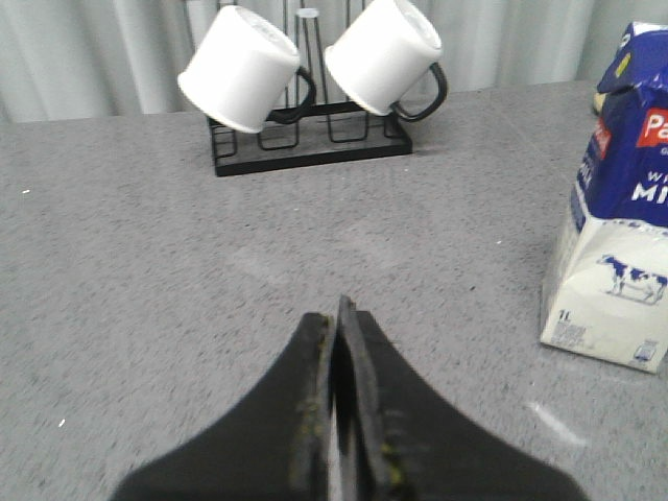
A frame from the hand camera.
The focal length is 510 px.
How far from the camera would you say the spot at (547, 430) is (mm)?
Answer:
321 millimeters, roughly.
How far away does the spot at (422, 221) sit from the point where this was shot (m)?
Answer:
0.493 meters, roughly.
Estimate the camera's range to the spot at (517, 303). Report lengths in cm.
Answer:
40.7 centimeters.
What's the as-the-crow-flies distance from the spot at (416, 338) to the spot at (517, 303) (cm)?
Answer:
That's roughly 9.1 centimeters.
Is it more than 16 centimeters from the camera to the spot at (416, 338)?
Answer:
Yes
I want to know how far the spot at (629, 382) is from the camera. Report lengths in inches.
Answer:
Looks like 13.5 inches.
